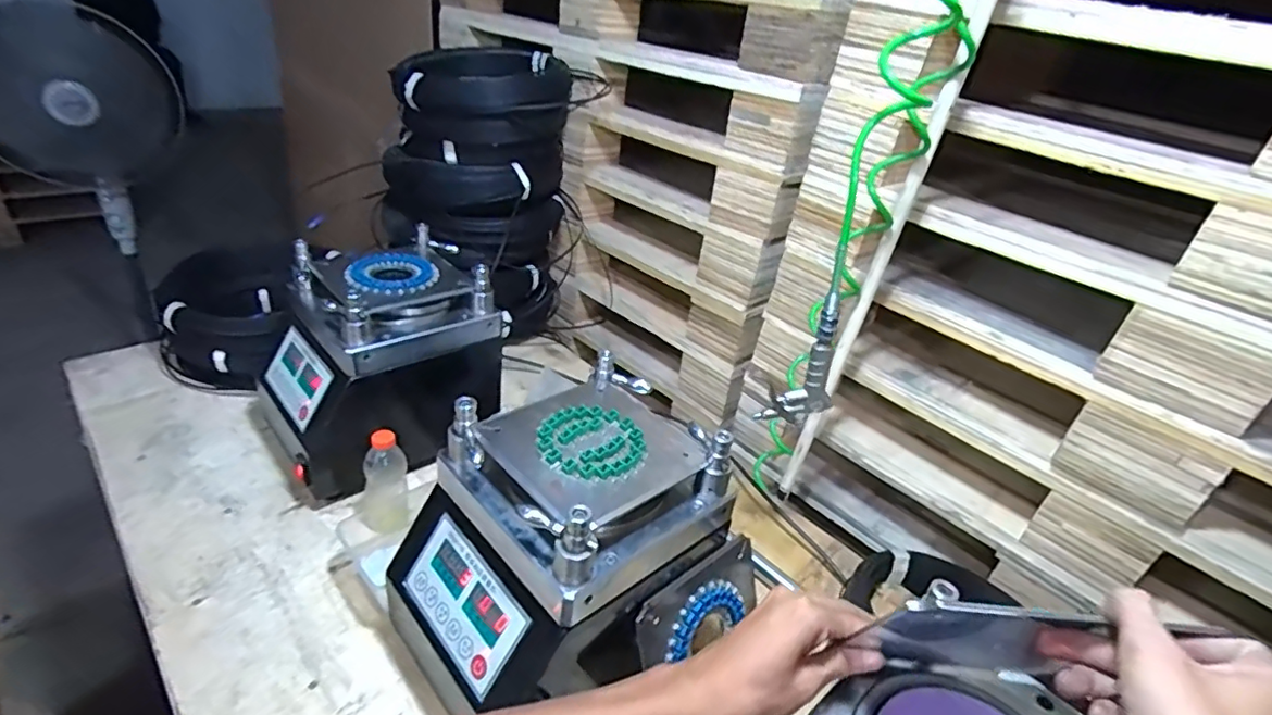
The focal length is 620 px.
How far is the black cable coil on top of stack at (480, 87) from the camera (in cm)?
113.0
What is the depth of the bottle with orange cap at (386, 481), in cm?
78.7
